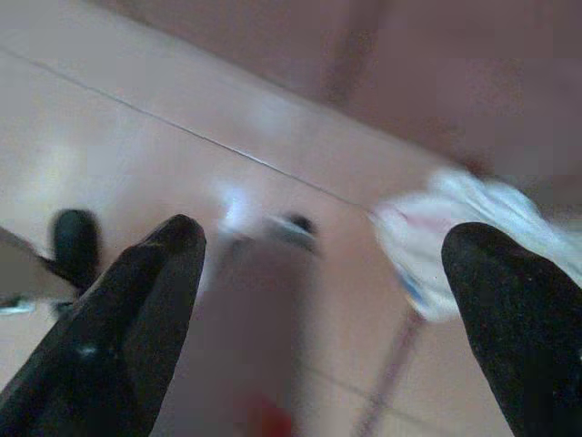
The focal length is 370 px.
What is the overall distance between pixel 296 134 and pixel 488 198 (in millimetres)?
339

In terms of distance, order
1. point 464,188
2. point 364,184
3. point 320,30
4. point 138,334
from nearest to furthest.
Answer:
point 138,334 < point 320,30 < point 464,188 < point 364,184

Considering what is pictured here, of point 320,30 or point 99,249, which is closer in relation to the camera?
point 320,30

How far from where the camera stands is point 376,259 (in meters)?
0.625

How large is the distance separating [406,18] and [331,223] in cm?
36.1

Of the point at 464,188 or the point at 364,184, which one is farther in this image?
the point at 364,184

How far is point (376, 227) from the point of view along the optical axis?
2.055ft

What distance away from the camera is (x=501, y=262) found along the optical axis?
75 millimetres

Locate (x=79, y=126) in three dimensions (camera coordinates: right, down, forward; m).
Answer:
(-0.356, -0.147, 0.627)

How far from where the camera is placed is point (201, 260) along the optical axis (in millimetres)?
102

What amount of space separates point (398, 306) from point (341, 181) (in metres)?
0.239

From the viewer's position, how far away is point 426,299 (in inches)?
23.40

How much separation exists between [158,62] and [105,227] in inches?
11.94

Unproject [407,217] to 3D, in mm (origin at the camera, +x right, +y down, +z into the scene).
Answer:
(200, 9, 601)

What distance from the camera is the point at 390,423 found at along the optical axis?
619 mm

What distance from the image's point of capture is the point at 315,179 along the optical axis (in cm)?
65.5

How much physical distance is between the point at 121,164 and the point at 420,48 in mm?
506

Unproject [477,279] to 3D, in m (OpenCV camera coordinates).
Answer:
(0.043, 0.015, 0.081)

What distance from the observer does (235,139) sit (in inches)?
25.78

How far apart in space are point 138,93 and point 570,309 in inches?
27.20

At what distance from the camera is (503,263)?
7.4cm

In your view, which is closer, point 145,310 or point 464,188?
point 145,310

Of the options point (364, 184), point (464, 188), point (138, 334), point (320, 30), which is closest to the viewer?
point (138, 334)
